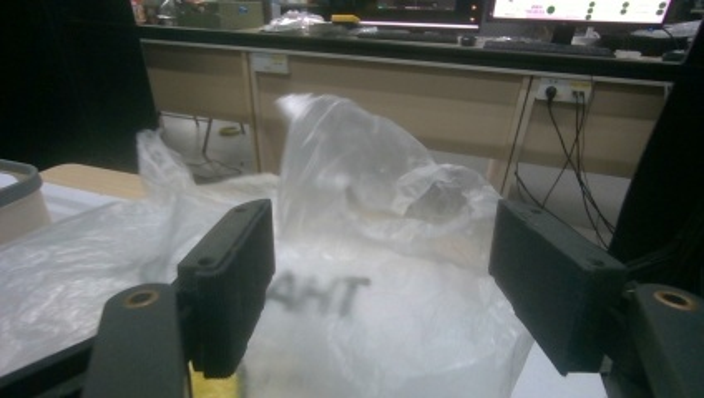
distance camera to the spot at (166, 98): 1.909 m
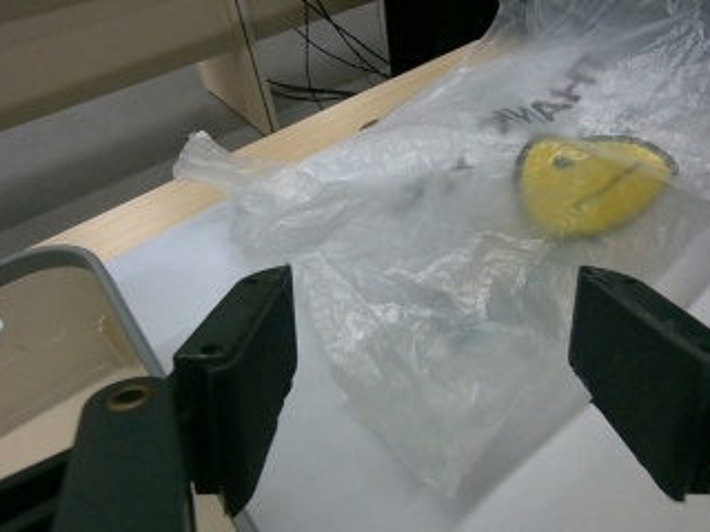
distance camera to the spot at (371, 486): 0.226 m
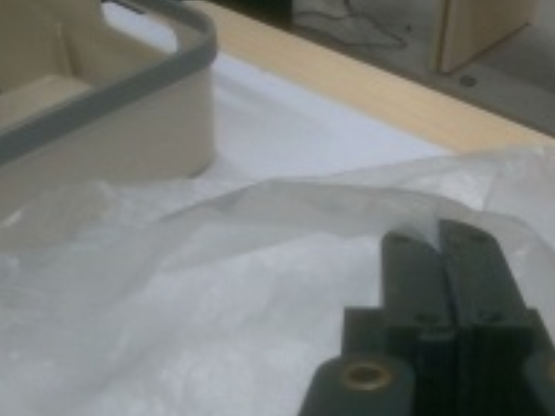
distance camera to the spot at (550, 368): 0.068 m
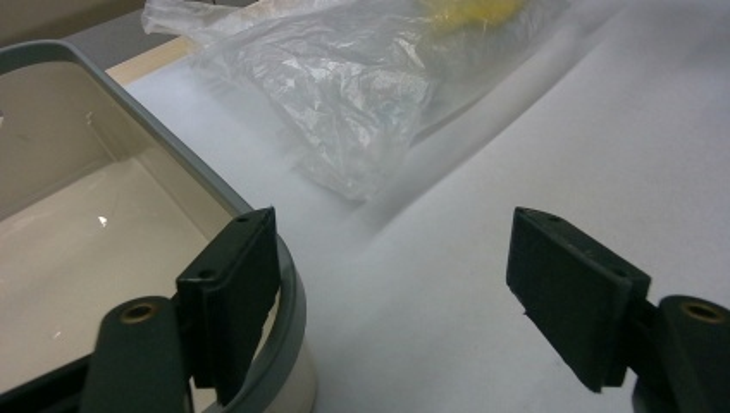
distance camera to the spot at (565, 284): 0.078 m
